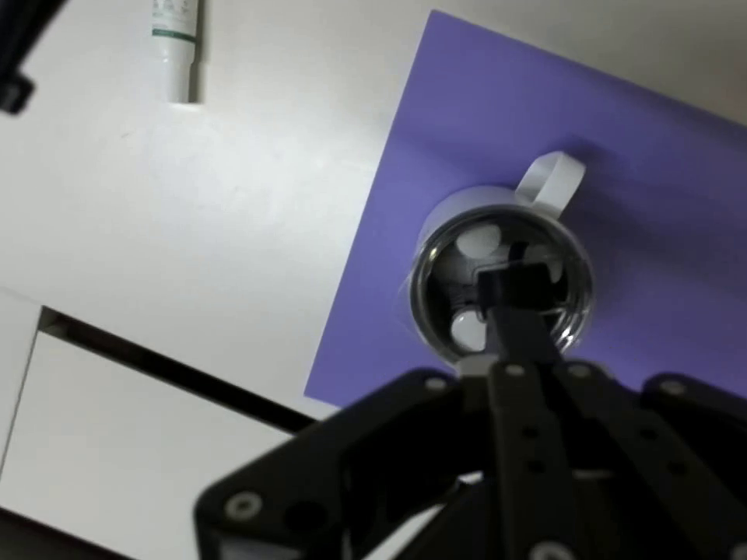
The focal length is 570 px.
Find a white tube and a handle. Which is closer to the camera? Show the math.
White tube: at (176, 47), depth ≈ 31.5 cm
Handle: at (561, 182), depth ≈ 26.4 cm
Comparison: 26.4 < 31.5
Closer to the camera: handle
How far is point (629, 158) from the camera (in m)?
0.334
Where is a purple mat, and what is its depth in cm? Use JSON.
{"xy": [737, 234], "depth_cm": 34.4}
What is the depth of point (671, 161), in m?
0.334
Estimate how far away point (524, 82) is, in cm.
32.6
